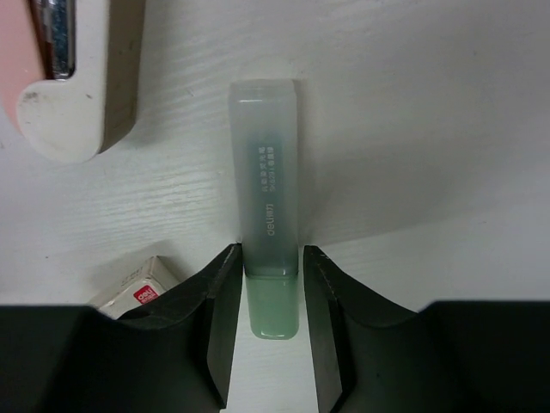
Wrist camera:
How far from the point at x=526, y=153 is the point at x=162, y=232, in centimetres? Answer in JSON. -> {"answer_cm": 15.3}
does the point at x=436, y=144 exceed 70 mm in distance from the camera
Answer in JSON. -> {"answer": true}
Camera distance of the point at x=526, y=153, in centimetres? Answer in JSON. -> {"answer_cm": 13.0}
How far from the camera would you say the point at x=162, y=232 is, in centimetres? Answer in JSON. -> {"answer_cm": 15.2}
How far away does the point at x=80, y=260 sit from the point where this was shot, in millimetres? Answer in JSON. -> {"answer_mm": 161}
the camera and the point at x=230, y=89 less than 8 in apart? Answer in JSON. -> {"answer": true}
